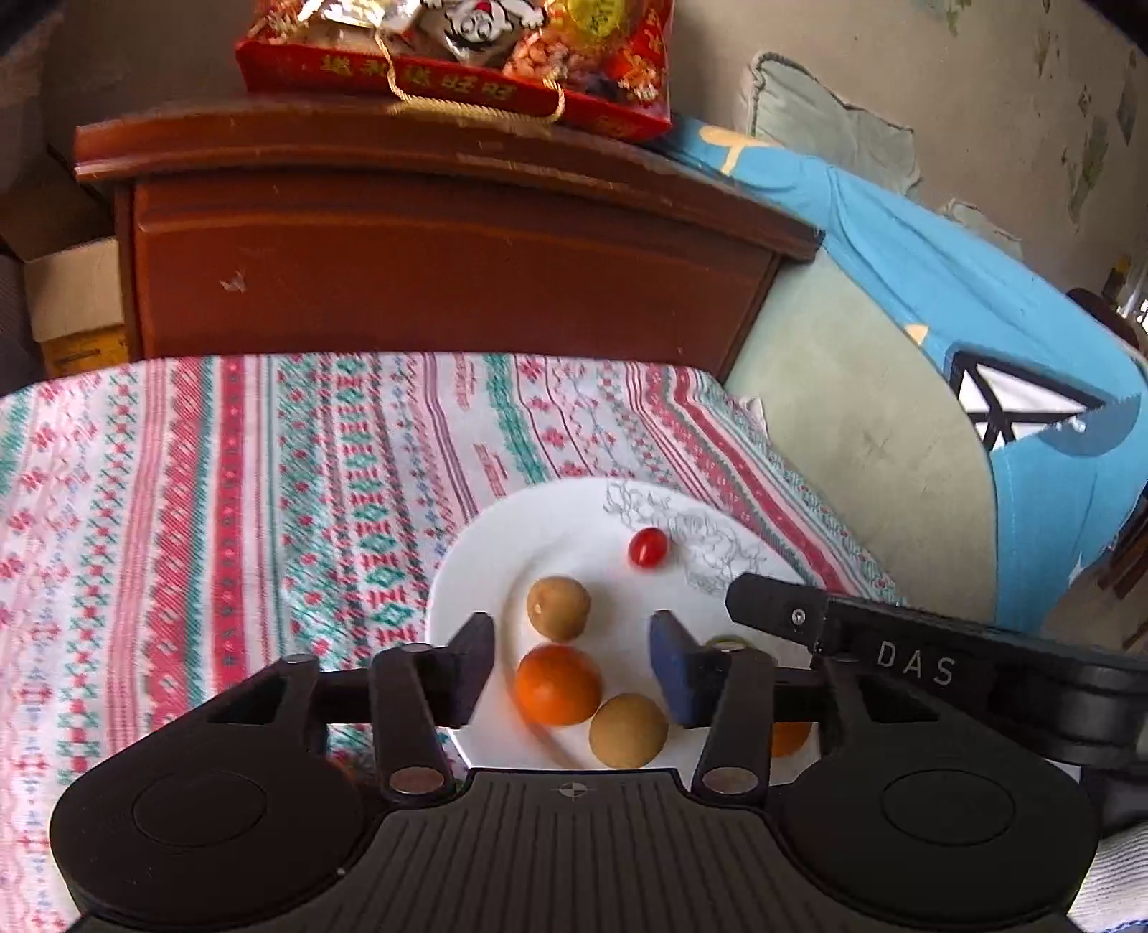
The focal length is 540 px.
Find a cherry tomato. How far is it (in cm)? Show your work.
Location: (647, 545)
Edges: (633, 563), (664, 532)
Size in the image = √((664 − 633)² + (563 − 532)²) = 44 px
True size ≈ 2.2 cm
Depth = focal length × true size ÷ size in the image = 540 × 2.2 ÷ 44 = 27.0 cm
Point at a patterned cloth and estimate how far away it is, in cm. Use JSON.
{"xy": [205, 519], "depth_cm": 20.4}
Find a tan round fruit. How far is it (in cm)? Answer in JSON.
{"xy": [628, 730], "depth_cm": 17.4}
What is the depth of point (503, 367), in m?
0.337
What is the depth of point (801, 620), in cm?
15.2
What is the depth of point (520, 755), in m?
0.169
